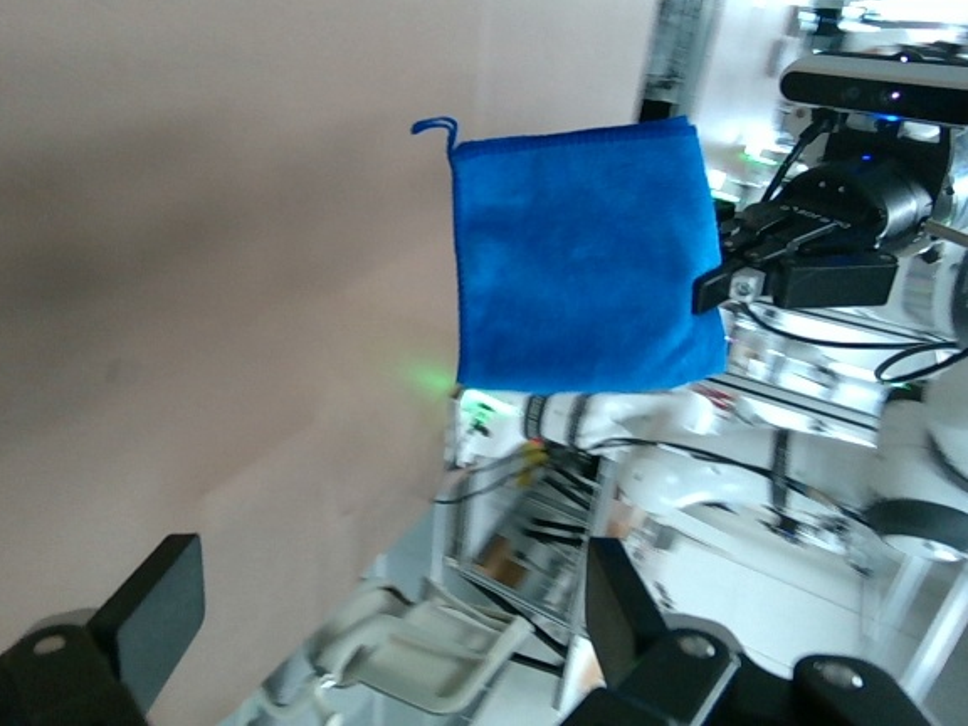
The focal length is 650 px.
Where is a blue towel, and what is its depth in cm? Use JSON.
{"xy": [585, 229], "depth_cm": 38.7}
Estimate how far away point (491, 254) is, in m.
0.394
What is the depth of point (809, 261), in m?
0.369
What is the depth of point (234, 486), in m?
0.687
